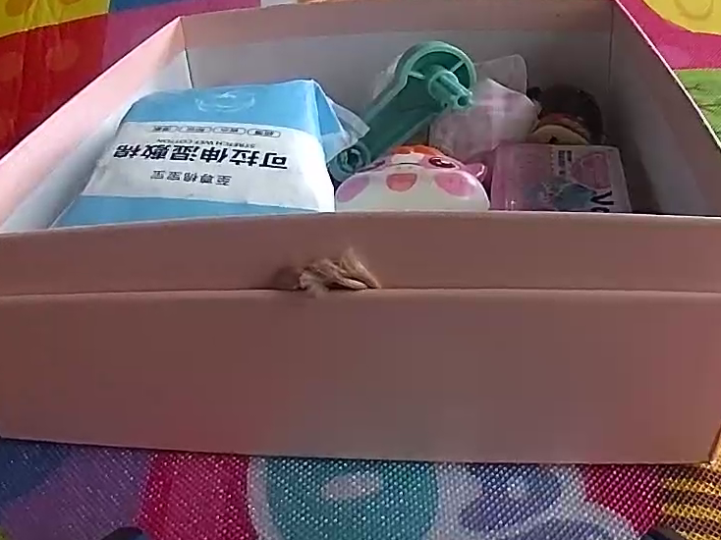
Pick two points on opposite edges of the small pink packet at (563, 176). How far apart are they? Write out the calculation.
Physical span ≈ 4.5 cm
Edge pixels: (490, 176), (625, 177)
Span in pixels = sqrt((625 - 490)^2 + (177 - 176)^2) = 135 px
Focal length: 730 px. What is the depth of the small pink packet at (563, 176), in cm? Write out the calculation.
Distance from the camera = focal length * physical span / span in pixels = 730 * 4.5 / 135 = 24.3 cm
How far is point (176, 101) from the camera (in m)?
0.208
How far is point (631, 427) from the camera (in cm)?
16.1
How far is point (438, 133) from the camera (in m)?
0.260
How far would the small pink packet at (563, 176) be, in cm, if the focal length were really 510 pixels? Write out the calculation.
Distance from the camera = focal length * physical span / span in pixels = 510 * 4.5 / 135 = 17.0 cm
